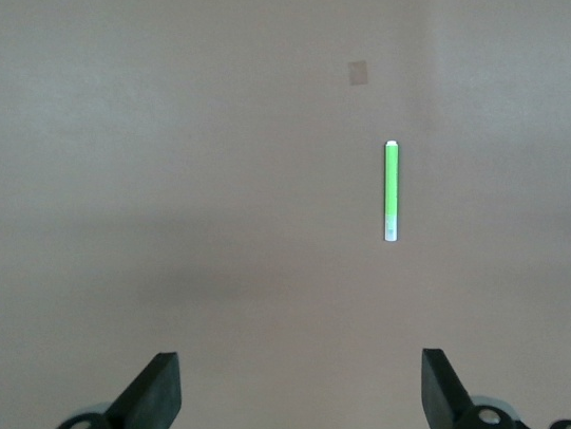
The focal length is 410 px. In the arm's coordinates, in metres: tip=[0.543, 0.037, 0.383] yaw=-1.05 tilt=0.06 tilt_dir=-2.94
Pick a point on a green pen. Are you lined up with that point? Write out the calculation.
Green pen: at (392, 146)
Going straight down, the gripper lands at: (326, 206)
Error right in the image ~ 0.087 m
Error up in the image ~ 0.079 m
Image right, in the arm's axes = (cos(yaw), sin(yaw)) = (cos(-1.05), sin(-1.05)) = (0.498, -0.867)
Image up, in the arm's axes = (-sin(yaw), cos(yaw)) = (0.867, 0.498)
Move = error right * image right + error up * image up = 0.087 * (0.498, -0.867) + 0.079 * (0.867, 0.498) = (0.112, -0.036) m
New position = tip + move = (0.543, 0.037) + (0.112, -0.036) = (0.655, 0.001) m
Length of the move = sqrt(0.112**2 + (-0.036)**2) = 0.118 m
Lined up (within 0.02 m)? 0.118 >= 0.02, so no
